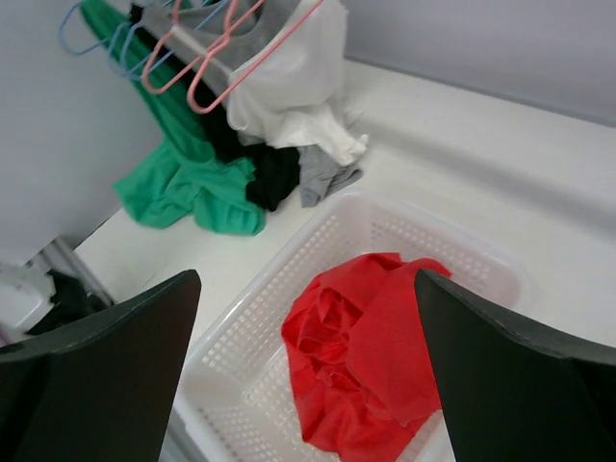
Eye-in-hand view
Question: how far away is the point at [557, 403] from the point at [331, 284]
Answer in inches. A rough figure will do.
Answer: 12

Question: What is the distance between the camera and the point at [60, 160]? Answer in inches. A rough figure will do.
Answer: 28

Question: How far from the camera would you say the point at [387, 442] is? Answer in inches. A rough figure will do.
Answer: 15

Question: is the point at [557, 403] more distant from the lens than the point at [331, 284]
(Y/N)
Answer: N

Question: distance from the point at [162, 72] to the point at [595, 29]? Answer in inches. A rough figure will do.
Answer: 25

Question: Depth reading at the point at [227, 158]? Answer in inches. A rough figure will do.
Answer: 25

